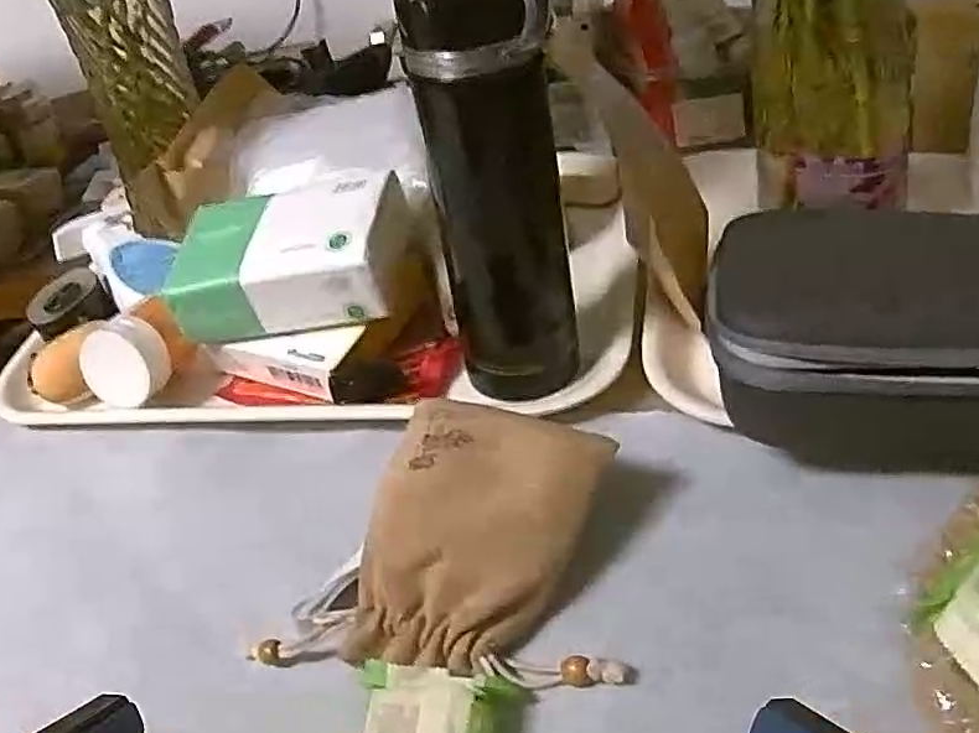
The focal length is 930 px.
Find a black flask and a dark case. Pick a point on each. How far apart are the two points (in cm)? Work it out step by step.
Black flask: pixel (474, 9), depth ≈ 35.5 cm
Dark case: pixel (866, 339), depth ≈ 36.5 cm
Gap across the image ≈ 21.7 cm
Depth gap = 36.5 - 35.5 = 1.0 cm
Total distance = √(gap across the image² + depth gap²) = √(21.7² + 1.0²) = 21.7 cm
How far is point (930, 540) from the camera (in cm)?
37.9
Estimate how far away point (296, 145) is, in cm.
59.6
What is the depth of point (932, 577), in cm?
34.8
